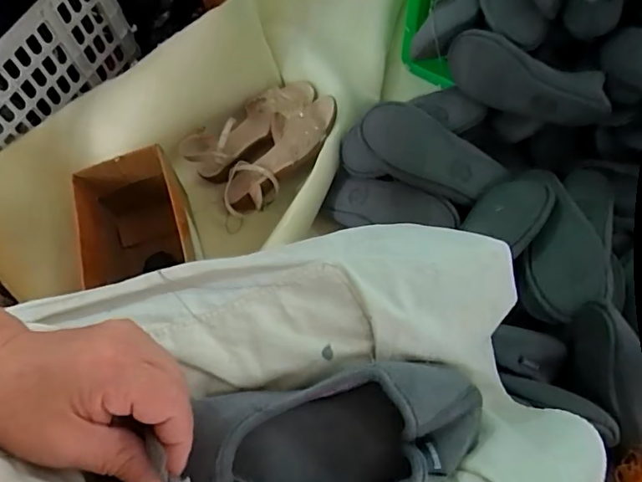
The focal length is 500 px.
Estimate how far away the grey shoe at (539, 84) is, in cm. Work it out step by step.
Edges: (447, 53), (610, 113)
Real size across the view: about 24.9 cm
Size in pixels = sqrt((610 - 447)^2 + (113 - 53)^2) = 174 px
Depth = focal length * real size / size in pixels = 500 * 24.9 / 174 = 71.6 cm
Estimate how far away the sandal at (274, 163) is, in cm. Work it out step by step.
Edges: (227, 209), (336, 102)
Real size across the view: about 25.7 cm
Size in pixels = sqrt((336 - 227)^2 + (209 - 102)^2) = 153 px
Depth = focal length * real size / size in pixels = 500 * 25.7 / 153 = 84.0 cm
